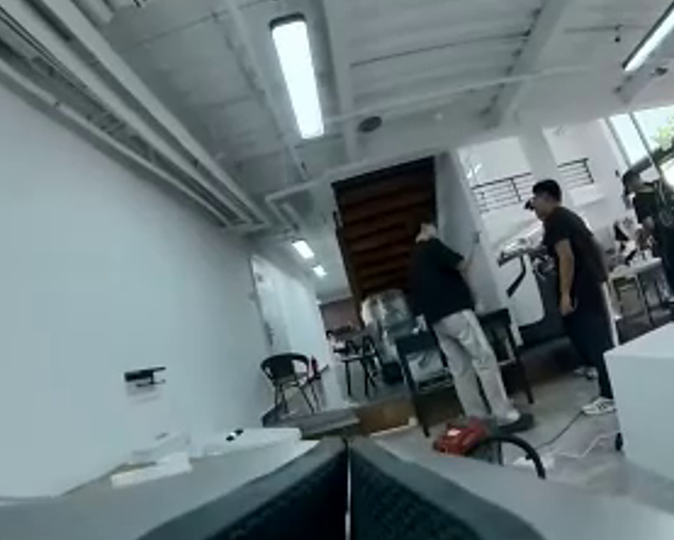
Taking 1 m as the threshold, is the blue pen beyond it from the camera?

I don't see any blue pen in this image.

Locate the red vacuum cleaner and estimate the distance from the camera (meters).

(480, 436), 1.55 m

In the actual world, the point at (278, 419) is how far from the point at (273, 261) in meters? Answer in a sentence.

I'd say 2.42 m.

Distance of the point at (363, 195) from the lens in meters? Tell me briefly.

Estimated at 4.47 m.

